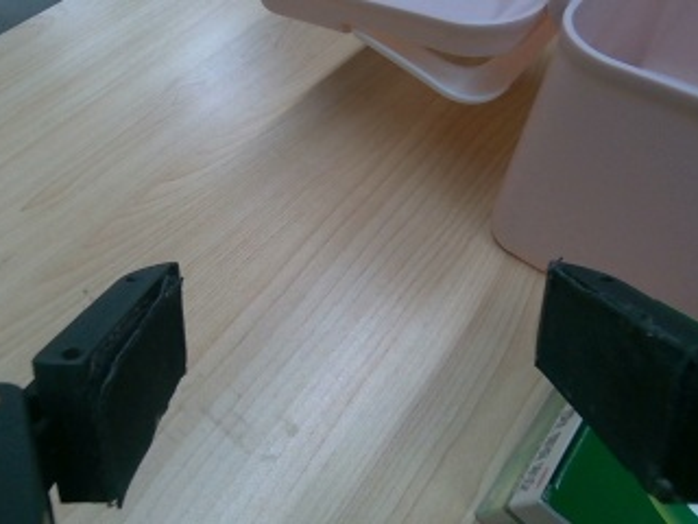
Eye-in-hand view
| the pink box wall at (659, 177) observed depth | 19.0 cm |
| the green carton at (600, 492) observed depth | 14.6 cm |
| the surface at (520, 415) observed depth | 23.1 cm |
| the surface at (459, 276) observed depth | 26.8 cm |
